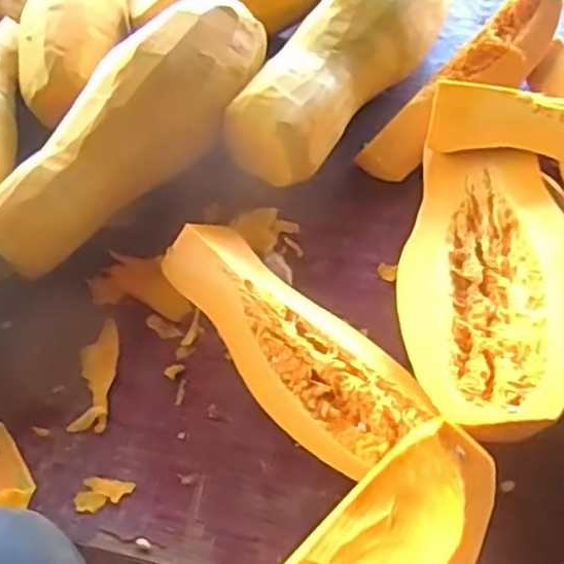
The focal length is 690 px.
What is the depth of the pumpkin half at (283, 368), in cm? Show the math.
Opposite edges: (165, 253), (398, 441)
Actual span ≈ 26.2 cm
Span in pixels = sqrt((398 - 165)^2 + (441 - 253)^2) = 299 px
Distance from the camera = focal length * actual span / span in pixels = 690 * 26.2 / 299 = 60.5 cm
